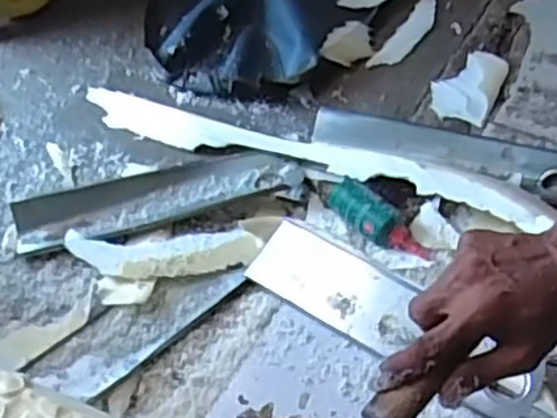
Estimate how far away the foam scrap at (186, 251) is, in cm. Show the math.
Opposite edges: (63, 239), (279, 224)
Actual size ≈ 22.5 cm
Size in pixels = √((279 − 63)² + (239 − 224)²) = 217 px
Focal length ≈ 750 px
Depth = focal length × actual size / size in pixels = 750 × 22.5 / 217 = 77.8 cm
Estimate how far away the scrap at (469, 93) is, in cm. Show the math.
Opposite edges: (482, 51), (449, 118)
Actual size ≈ 8.9 cm
Size in pixels = √((482 − 449)² + (118 − 51)²) = 75 px
Depth = focal length × actual size / size in pixels = 750 × 8.9 / 75 = 89.0 cm
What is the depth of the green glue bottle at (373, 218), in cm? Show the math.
Opposite edges: (333, 186), (429, 260)
Actual size ≈ 12.4 cm
Size in pixels = √((429 − 333)² + (260 − 186)²) = 121 px
Depth = focal length × actual size / size in pixels = 750 × 12.4 / 121 = 76.9 cm
